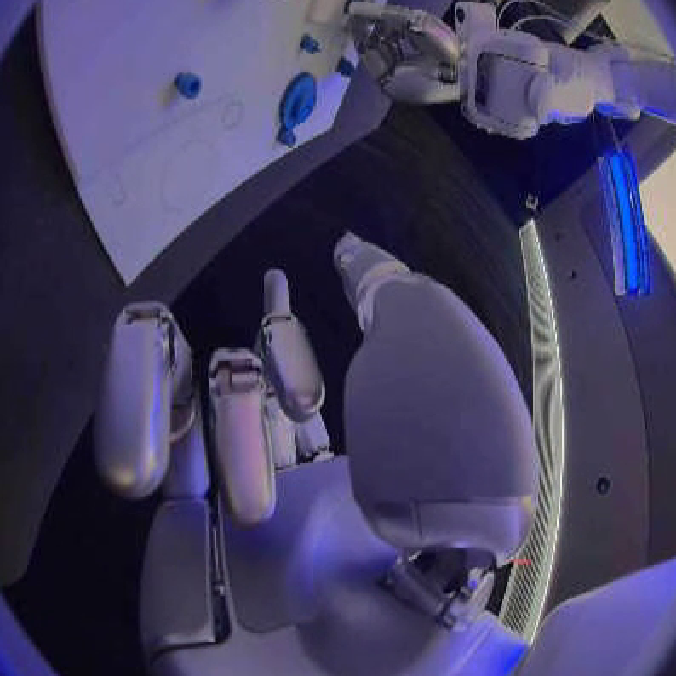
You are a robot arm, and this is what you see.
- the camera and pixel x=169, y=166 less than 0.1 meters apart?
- no
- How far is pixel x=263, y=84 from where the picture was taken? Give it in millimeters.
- roughly 162 millimeters
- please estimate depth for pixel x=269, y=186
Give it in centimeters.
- roughly 34.1 centimeters
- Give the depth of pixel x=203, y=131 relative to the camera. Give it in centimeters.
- roughly 14.5 centimeters
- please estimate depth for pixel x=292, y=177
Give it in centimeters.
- roughly 39.5 centimeters
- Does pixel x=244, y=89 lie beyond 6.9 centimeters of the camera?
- yes
